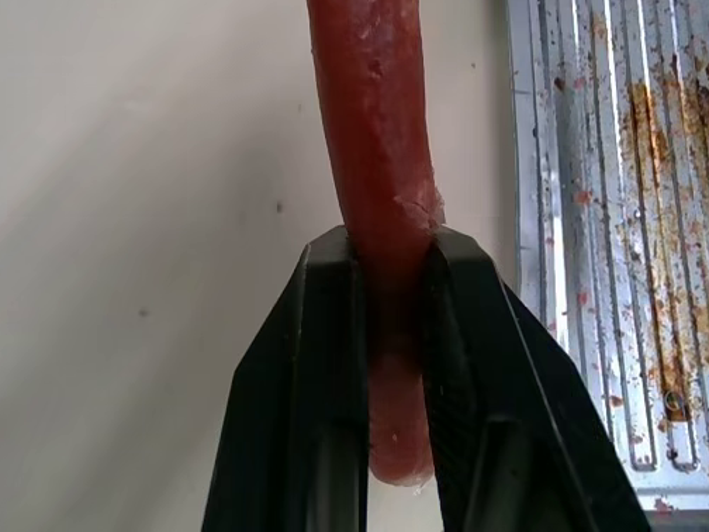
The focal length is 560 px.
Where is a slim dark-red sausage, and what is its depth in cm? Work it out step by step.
Position in the image: (370, 96)
Endpoints: (342, 212), (437, 203)
Size in the image = sqrt((437 - 342)^2 + (212 - 203)^2) = 95 px
Actual size ≈ 1.4 cm
Distance = focal length * actual size / size in the image = 560 * 1.4 / 95 = 8.3 cm
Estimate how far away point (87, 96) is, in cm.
17.0
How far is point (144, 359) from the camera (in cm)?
15.4
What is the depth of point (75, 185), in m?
0.16
